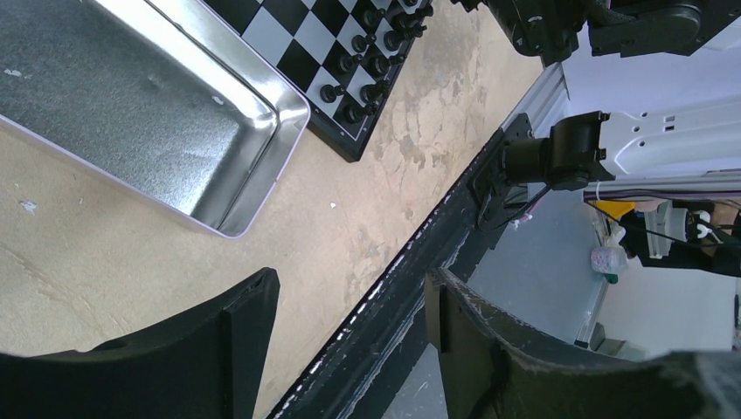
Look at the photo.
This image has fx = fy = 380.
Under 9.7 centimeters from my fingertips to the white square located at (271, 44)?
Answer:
No
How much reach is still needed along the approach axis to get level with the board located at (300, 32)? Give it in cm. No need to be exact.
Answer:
23 centimeters
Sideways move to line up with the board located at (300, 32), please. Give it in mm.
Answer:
54 millimeters to the left
